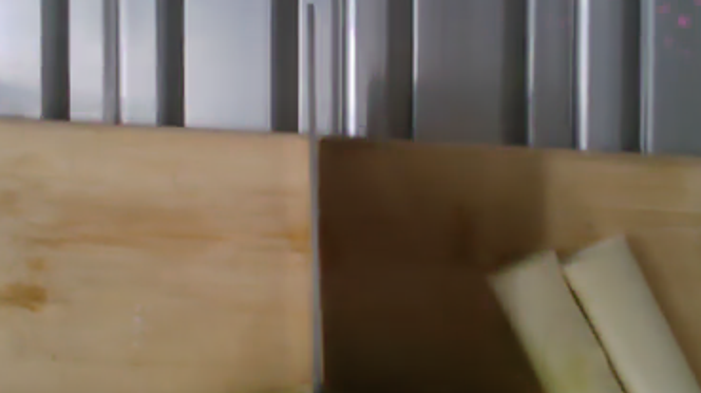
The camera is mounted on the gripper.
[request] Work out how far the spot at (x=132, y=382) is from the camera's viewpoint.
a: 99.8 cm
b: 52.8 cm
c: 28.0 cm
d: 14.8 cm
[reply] c
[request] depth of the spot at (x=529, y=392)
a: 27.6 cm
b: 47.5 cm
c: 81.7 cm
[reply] a
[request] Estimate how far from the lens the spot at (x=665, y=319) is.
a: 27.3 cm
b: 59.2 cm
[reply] a
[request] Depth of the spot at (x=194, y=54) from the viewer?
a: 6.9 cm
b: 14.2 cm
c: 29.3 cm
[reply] c
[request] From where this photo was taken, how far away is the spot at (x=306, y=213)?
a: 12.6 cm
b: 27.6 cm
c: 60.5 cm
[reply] b
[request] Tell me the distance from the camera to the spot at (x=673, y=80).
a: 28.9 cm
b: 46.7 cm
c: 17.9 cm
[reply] a
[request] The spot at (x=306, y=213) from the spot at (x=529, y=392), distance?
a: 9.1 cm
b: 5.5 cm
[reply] a
